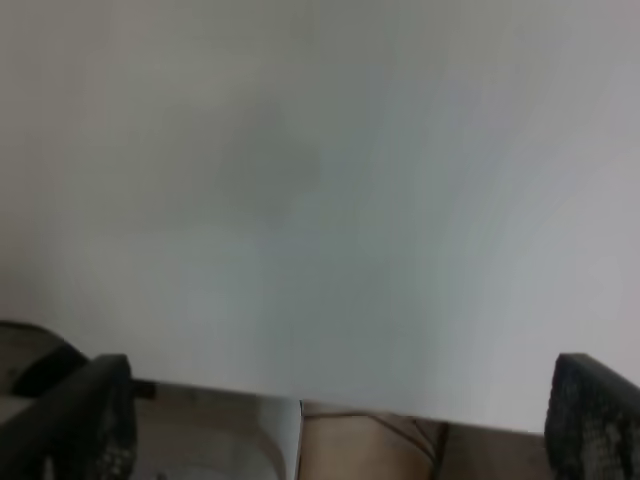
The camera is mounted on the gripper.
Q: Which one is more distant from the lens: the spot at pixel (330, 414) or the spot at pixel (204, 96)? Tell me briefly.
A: My answer is the spot at pixel (330, 414).
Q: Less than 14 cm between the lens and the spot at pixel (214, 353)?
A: no
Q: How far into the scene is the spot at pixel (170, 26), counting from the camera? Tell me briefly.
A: Estimated at 31.5 cm.
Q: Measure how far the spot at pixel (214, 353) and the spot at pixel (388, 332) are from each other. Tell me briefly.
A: It comes to 9.6 cm.
